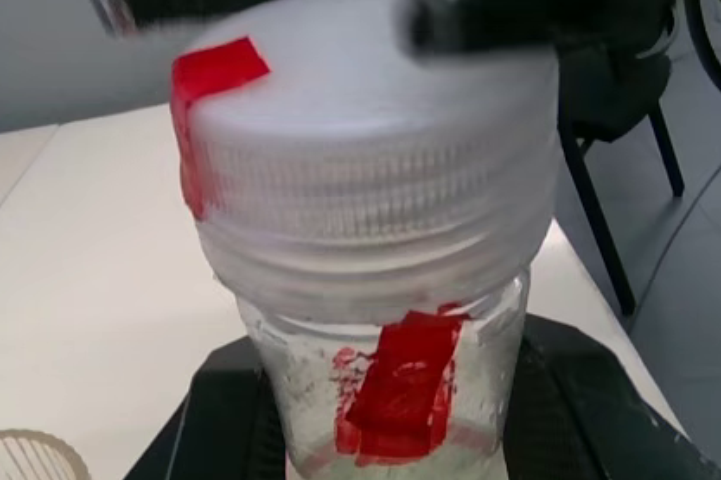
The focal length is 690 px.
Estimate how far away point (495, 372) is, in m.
0.072
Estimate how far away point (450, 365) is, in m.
0.067
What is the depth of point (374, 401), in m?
0.068
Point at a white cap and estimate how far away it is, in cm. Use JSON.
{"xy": [382, 176], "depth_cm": 5.4}
